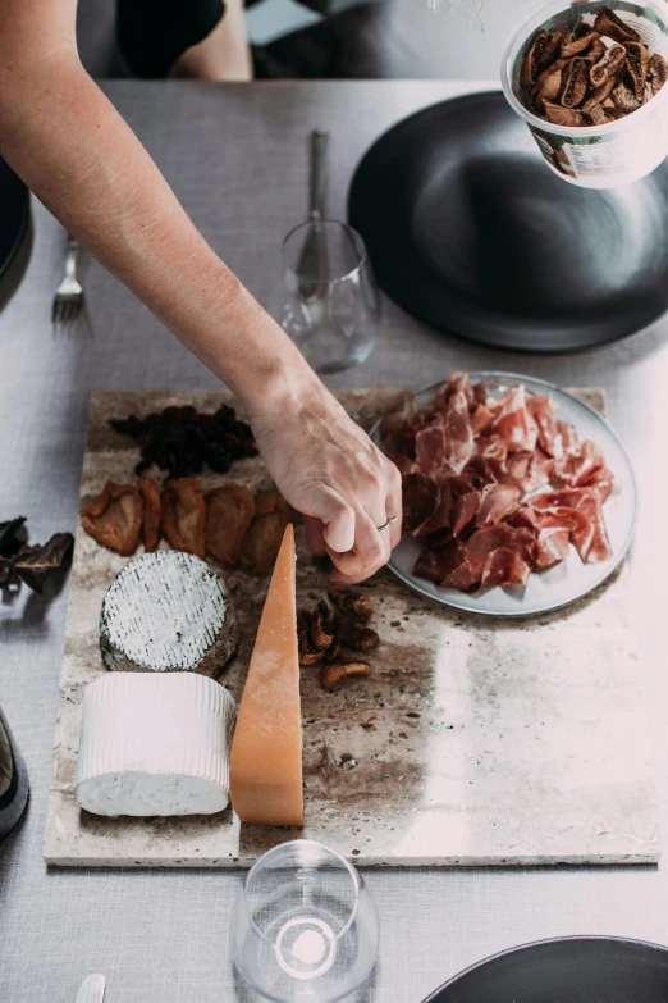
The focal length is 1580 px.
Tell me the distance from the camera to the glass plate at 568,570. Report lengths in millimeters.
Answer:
1065 mm
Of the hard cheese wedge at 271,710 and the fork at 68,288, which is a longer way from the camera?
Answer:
the fork
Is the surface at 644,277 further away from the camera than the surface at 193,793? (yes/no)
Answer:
yes
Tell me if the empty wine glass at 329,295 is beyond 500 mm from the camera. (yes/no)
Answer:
yes
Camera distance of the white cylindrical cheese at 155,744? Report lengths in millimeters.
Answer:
943 mm
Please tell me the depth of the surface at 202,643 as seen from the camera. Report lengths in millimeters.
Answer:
1002 mm
